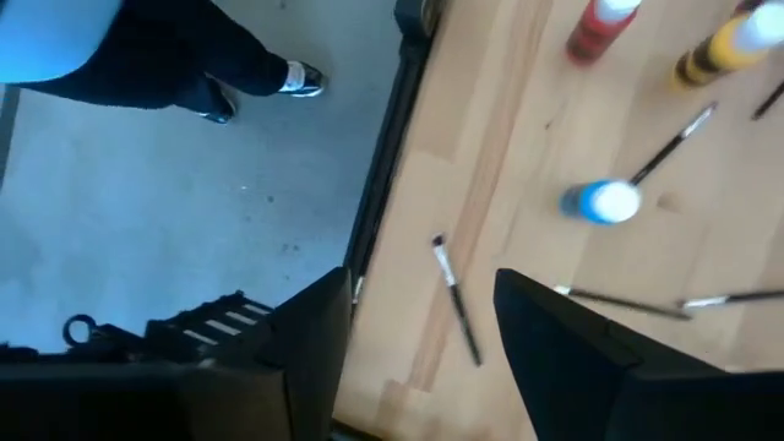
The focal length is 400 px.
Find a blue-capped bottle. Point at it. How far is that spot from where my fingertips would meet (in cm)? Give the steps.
Where the fingertips would meet: pixel (428, 285), depth ≈ 10.9 cm
Blue-capped bottle: pixel (603, 201), depth ≈ 27.4 cm
Ahead = object depth − fingertip depth = 27.4 − 10.9 = 16.5 cm
Right of the fingertips ≈ 13.7 cm
Down from the fingertips ≈ -3.0 cm
Total distance = √(ahead² + right² + down²) = √(16.5² + 13.7² + (-3.0)²) = 21.7 cm
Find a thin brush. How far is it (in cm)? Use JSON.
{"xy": [456, 300], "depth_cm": 39.3}
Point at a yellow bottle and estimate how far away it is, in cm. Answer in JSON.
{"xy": [723, 49], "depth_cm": 27.9}
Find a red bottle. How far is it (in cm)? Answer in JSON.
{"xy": [603, 28], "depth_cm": 29.4}
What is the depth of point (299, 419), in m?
0.065
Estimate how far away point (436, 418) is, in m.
0.403
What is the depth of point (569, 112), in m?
0.367
